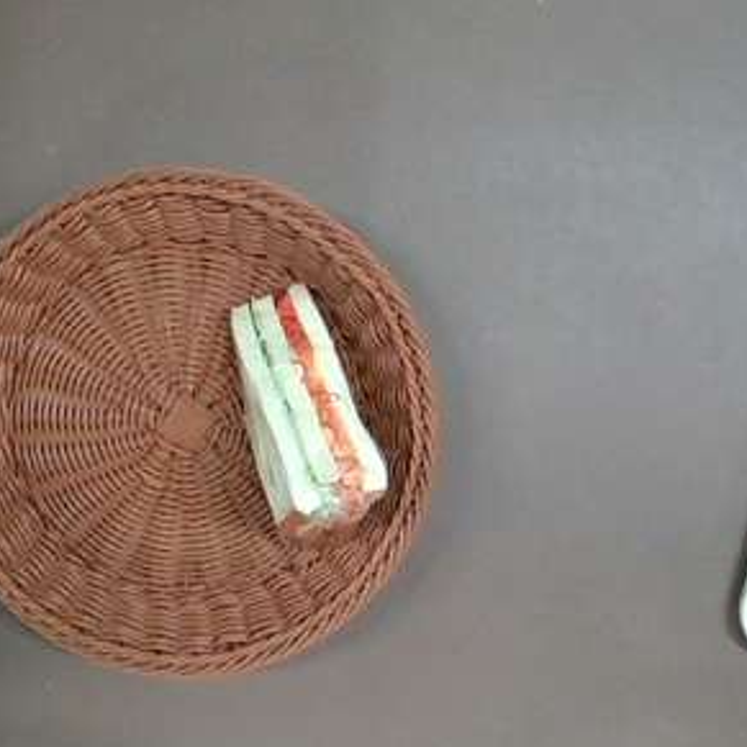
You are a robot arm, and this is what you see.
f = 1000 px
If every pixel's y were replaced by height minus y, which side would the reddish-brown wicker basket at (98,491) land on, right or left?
left
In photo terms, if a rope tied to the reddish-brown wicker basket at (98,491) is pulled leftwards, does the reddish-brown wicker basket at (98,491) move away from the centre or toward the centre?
away from the centre
